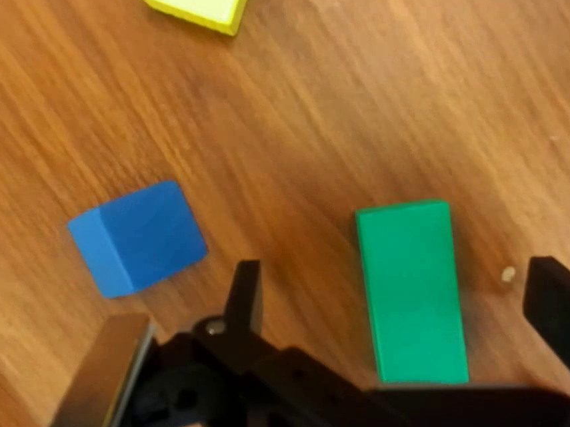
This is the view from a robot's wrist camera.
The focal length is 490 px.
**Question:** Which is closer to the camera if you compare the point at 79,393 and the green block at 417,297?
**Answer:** the point at 79,393

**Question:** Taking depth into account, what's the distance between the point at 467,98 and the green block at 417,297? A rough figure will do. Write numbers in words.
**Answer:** seven centimetres

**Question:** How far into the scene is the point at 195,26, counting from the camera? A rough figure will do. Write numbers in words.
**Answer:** seventeen centimetres

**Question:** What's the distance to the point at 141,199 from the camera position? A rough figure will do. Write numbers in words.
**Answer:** sixteen centimetres

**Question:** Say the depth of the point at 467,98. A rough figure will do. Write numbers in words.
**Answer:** sixteen centimetres

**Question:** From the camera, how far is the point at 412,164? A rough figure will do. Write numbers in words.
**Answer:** seventeen centimetres

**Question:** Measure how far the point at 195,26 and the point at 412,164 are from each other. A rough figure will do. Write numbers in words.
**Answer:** nine centimetres

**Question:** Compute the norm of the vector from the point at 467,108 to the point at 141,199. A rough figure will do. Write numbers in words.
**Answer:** eleven centimetres

